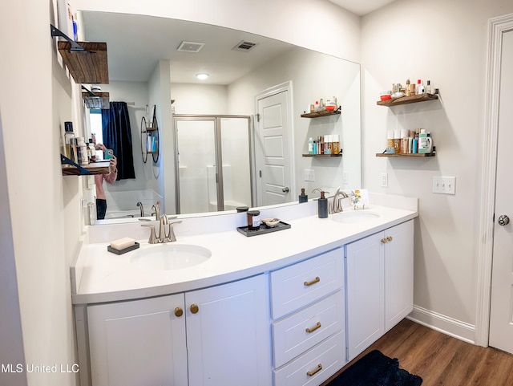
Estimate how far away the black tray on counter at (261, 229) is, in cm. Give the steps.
Endpoints: (239, 232), (290, 224)
Physical size ≈ 31.9 cm
Size in pixels = sqrt((290 - 239)^2 + (232 - 224)^2) = 52 px
Focal length ≈ 320 px
Depth = focal length * physical size / size in pixels = 320 * 31.9 / 52 = 196.3 cm
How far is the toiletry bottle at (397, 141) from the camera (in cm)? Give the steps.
Endpoints: (397, 129), (397, 153)
Physical size ≈ 18.4 cm
Size in pixels = 153 - 129 = 24 px
Depth = focal length * physical size / size in pixels = 320 * 18.4 / 24 = 245.3 cm
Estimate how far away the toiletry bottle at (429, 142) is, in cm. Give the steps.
Endpoints: (429, 131), (429, 153)
Physical size ≈ 15.2 cm
Size in pixels = 153 - 131 = 22 px
Depth = focal length * physical size / size in pixels = 320 * 15.2 / 22 = 221.1 cm
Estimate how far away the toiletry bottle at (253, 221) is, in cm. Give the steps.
Endpoints: (253, 209), (254, 230)
Physical size ≈ 12.5 cm
Size in pixels = sqrt((254 - 253)^2 + (230 - 209)^2) = 21 px
Depth = focal length * physical size / size in pixels = 320 * 12.5 / 21 = 190.5 cm
